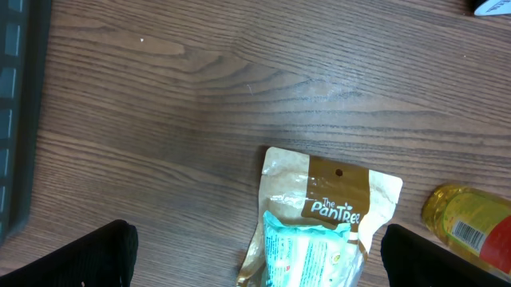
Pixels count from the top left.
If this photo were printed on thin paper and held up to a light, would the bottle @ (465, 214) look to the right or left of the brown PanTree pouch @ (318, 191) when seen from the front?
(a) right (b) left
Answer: (a)
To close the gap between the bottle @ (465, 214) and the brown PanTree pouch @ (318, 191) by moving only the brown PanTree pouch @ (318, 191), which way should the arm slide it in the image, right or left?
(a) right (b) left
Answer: (a)
